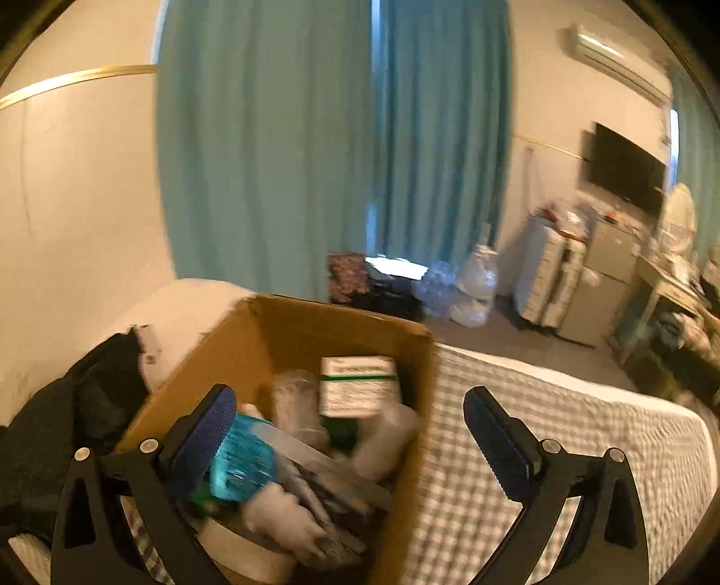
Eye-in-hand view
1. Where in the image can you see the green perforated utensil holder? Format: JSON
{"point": null}
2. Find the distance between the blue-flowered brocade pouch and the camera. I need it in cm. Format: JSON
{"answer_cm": null}
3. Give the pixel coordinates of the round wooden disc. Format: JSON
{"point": null}
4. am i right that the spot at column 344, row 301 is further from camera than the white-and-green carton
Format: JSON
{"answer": true}
